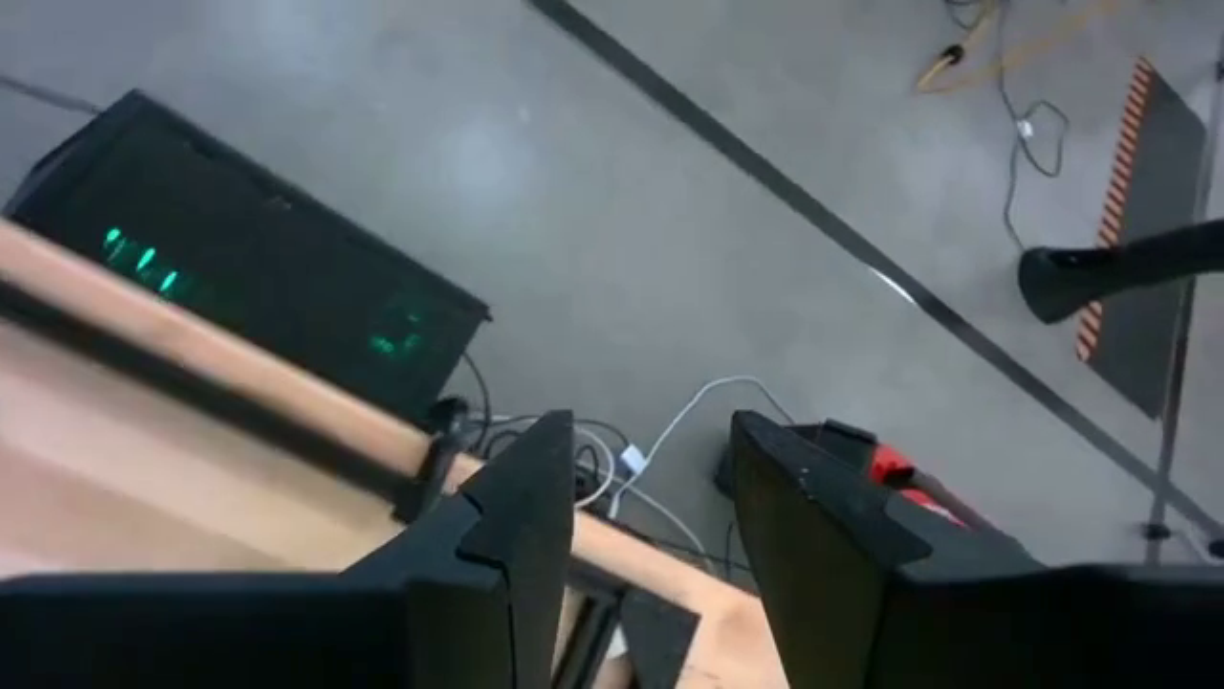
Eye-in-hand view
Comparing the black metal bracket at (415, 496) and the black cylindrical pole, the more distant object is the black cylindrical pole.
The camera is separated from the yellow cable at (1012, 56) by 223 centimetres.
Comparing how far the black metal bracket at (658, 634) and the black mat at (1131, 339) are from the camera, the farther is the black mat.
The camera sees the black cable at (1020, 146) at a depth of 217 centimetres.
